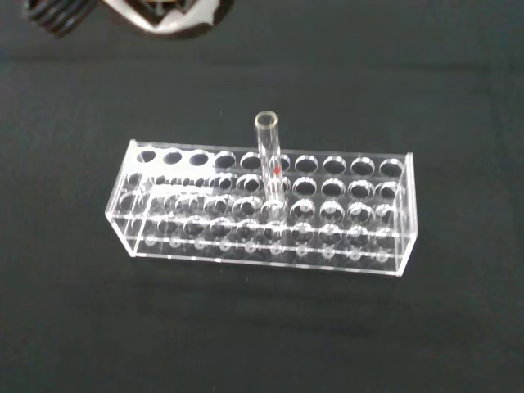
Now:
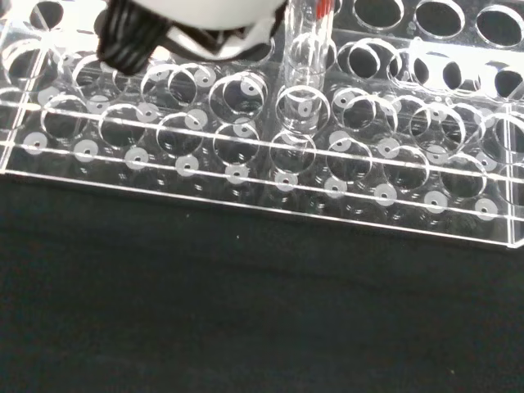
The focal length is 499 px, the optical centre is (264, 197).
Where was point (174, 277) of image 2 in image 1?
[221, 298]
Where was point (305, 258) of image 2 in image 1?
[288, 285]
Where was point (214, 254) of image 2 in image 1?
[241, 286]
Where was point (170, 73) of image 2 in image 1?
[215, 201]
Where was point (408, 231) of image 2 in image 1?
[343, 270]
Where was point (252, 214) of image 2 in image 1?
[260, 265]
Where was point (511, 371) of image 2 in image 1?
[399, 336]
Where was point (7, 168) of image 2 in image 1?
[137, 252]
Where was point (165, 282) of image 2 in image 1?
[217, 301]
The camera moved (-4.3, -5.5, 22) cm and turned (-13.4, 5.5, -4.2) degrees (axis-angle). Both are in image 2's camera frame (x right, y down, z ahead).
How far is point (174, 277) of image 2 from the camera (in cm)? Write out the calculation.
In image 1: (221, 298)
Lens distortion: small
With the camera's turn undone = (221, 298) rotated by (13.4, -5.5, 4.2) degrees = (170, 175)
Parallax in y = 175 − 277 = -102 px
Pixels from centre = 175 − 197 = -22 px
Depth = (focal length × move down − pixels from centre × move ahead) ÷ parallax = (499 × (-5.5) − (-22) × 22) ÷ (-102) = (-2744.5 − (-484)) ÷ (-102) = -2260.5 ÷ (-102) = 22.2 cm
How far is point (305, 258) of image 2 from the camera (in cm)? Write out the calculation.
In image 1: (288, 285)
Lens distortion: small
With the camera's turn undone = (288, 285) rotated by (13.4, -5.5, 4.2) degrees = (238, 167)
Parallax in y = 167 − 258 = -91 px
Pixels from centre = 167 − 197 = -30 px
Depth = (focal length × move down − pixels from centre × move ahead) ÷ parallax = (499 × (-5.5) − (-30) × 22) ÷ (-91) = (-2744.5 − (-660)) ÷ (-91) = -2084.5 ÷ (-91) = 22.9 cm
